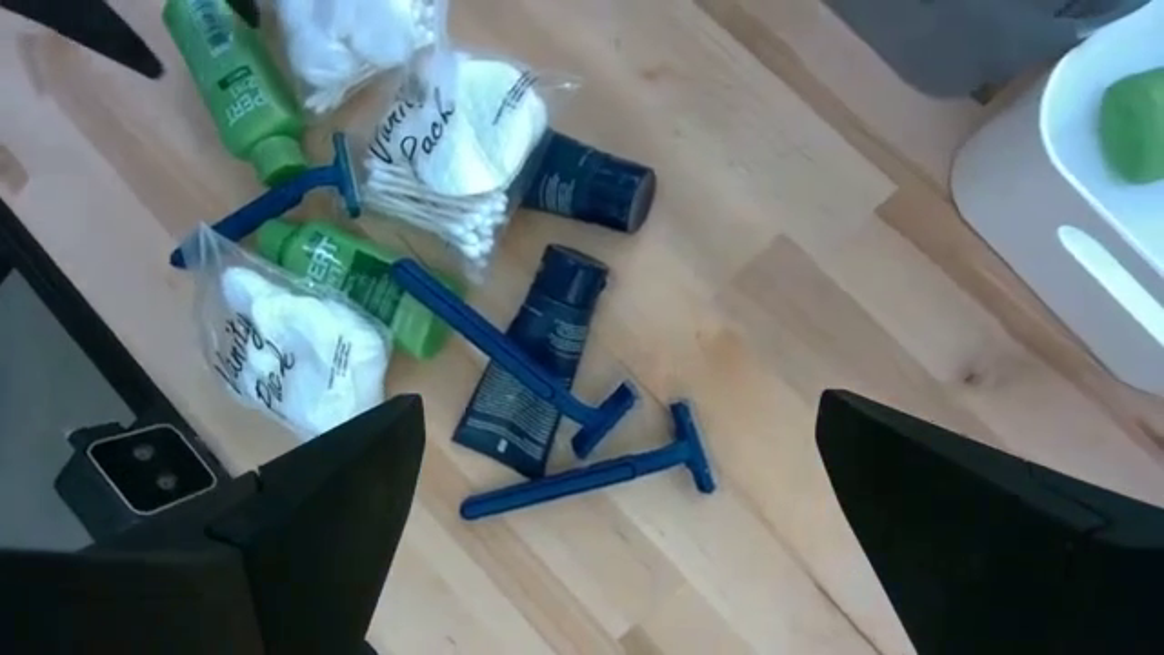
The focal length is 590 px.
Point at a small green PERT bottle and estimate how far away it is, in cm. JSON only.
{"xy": [240, 82], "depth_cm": 26.6}
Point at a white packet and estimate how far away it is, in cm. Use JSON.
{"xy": [297, 348], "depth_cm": 24.7}
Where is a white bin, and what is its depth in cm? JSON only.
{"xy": [1068, 221], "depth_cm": 16.9}
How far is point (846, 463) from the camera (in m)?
0.10
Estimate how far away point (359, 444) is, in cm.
8.3
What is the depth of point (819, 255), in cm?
24.5
